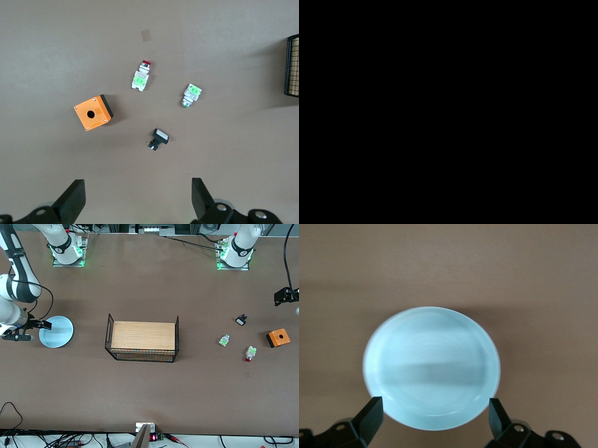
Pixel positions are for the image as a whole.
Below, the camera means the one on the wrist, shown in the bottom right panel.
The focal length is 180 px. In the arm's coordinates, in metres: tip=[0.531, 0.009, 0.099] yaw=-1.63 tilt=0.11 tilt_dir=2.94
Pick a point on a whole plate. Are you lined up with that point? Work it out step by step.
Whole plate: pixel (432, 368)
Spot straight below the gripper: (442, 362)
Offset right in the picture ≈ -0.015 m
Offset up in the picture ≈ -0.009 m
Picture right, in the arm's axes = (cos(yaw), sin(yaw)) = (cos(-1.63), sin(-1.63)) = (-0.059, -0.998)
Picture up, in the arm's axes = (-sin(yaw), cos(yaw)) = (0.998, -0.059)
Move = offset right · picture right + offset up · picture up = -0.015 · (-0.059, -0.998) + (-0.009) · (0.998, -0.059) = (-0.008, 0.016) m
Goal = tip + move = (0.531, 0.009) + (-0.008, 0.016) = (0.523, 0.025) m
Length of the move = √((-0.008)² + 0.016²) = 0.018 m
Lined up (within 0.02 m)? 0.018 < 0.02, so yes
